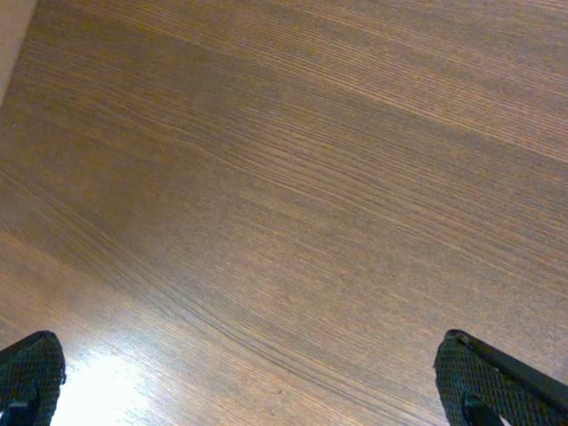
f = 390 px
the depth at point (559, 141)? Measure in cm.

34.0 cm.

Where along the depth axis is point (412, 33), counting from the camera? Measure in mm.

365 mm.

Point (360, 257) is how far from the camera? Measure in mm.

364 mm.

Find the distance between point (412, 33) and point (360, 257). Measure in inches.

8.4 in.

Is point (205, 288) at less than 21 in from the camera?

Yep.

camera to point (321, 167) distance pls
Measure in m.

0.374 m.

